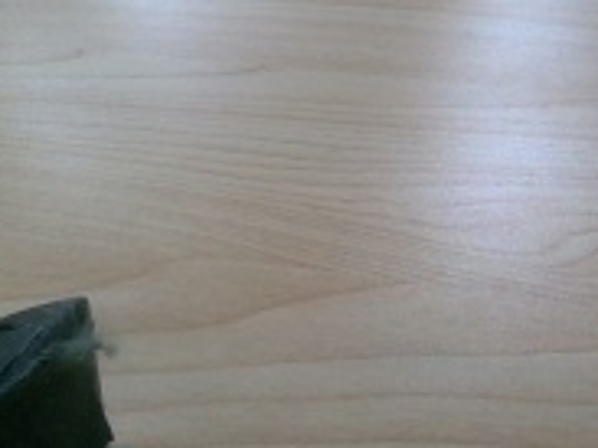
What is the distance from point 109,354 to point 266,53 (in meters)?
0.139

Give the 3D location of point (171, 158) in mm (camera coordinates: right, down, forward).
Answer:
(-36, -19, 215)

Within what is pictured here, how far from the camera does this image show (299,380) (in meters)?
0.150

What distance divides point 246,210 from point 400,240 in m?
0.042

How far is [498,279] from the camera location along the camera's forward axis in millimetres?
169

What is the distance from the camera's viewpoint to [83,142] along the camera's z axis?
0.224m

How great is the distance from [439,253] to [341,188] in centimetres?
3.7

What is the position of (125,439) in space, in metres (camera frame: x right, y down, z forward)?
(-0.034, 0.043, 0.142)

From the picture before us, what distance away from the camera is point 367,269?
0.572 feet

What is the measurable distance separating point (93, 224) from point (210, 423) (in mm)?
74

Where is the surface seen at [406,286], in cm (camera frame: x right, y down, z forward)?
(2.6, 1.5, 17.0)

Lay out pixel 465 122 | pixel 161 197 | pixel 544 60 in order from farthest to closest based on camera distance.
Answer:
pixel 544 60 → pixel 465 122 → pixel 161 197

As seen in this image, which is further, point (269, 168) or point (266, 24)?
point (266, 24)

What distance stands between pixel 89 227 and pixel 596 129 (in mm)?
152

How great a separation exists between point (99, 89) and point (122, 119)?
2.1 cm

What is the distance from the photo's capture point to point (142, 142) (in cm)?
22.1

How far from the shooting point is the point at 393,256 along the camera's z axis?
177 millimetres

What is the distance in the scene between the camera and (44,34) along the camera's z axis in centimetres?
27.9

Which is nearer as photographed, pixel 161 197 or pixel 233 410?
pixel 233 410

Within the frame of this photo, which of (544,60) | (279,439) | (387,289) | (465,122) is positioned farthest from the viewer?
(544,60)

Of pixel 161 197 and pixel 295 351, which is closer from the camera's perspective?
pixel 295 351

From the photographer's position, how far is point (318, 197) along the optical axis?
19.7 centimetres

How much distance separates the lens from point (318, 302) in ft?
0.548
